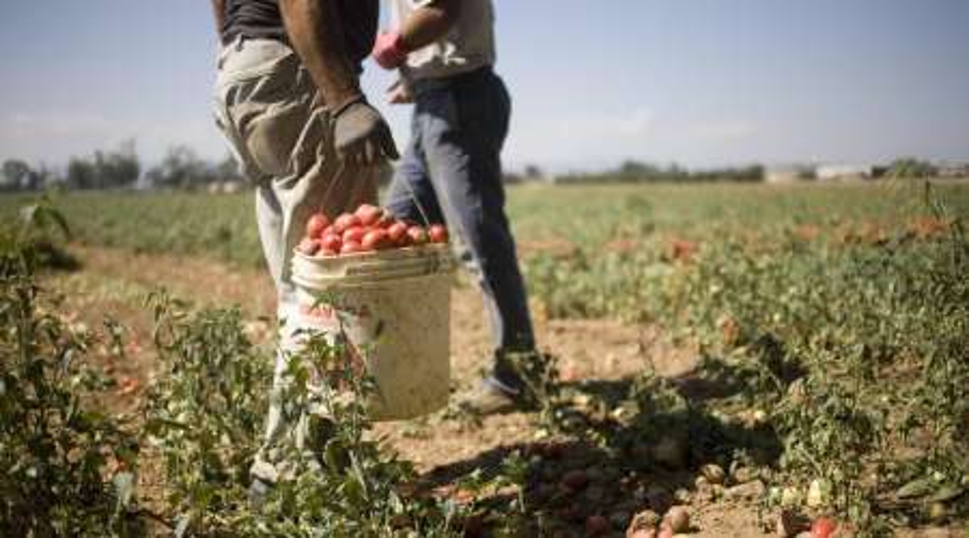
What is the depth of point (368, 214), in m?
2.283
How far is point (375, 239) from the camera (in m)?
2.189
